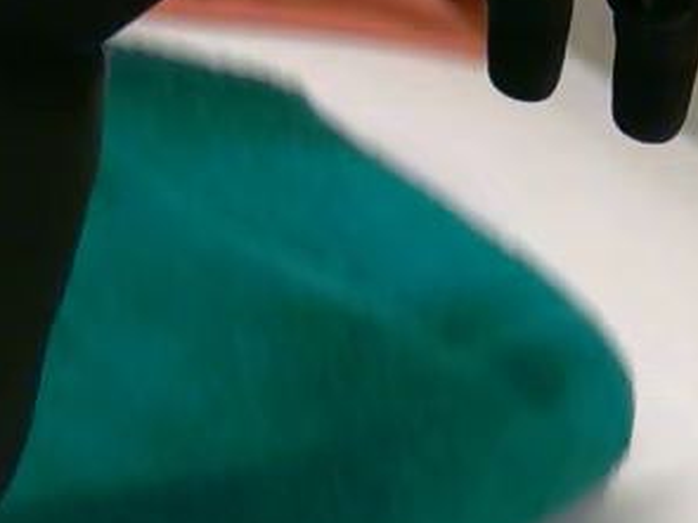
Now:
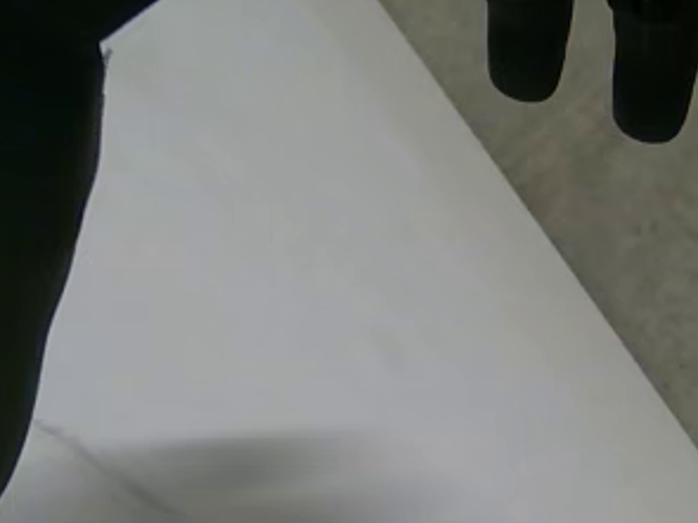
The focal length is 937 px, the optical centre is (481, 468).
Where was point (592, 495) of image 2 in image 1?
out of view
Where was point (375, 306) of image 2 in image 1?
out of view
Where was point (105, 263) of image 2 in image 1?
out of view
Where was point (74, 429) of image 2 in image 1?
out of view
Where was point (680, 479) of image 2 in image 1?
out of view
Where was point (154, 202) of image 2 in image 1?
out of view
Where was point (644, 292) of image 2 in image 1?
out of view
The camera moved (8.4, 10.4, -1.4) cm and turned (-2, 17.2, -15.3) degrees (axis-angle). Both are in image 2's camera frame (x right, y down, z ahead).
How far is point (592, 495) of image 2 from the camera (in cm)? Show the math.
In image 1: out of view, so can't triangulate
Estimated depth ≈ 43.9 cm
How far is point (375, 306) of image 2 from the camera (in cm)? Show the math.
In image 1: out of view, so can't triangulate
Estimated depth ≈ 37.6 cm
